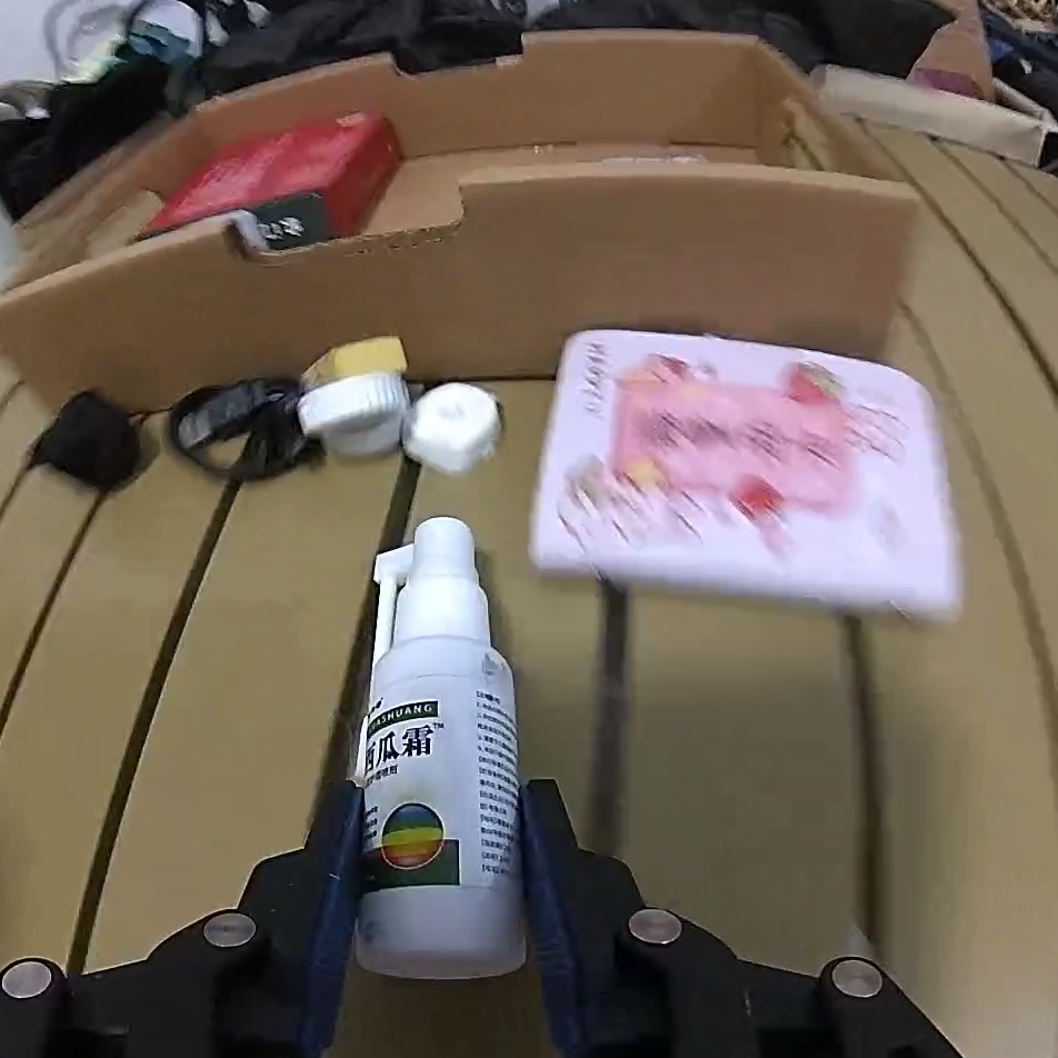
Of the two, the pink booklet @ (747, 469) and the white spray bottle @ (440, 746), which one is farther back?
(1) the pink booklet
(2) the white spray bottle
1
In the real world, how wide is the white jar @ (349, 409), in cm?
3.1 centimeters.
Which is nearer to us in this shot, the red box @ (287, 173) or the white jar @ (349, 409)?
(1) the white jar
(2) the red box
1
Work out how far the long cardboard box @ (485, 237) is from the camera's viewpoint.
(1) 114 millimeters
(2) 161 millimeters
2
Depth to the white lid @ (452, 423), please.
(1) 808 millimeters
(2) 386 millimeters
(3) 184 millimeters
3
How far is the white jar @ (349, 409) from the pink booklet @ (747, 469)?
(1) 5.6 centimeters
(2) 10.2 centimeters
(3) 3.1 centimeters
2
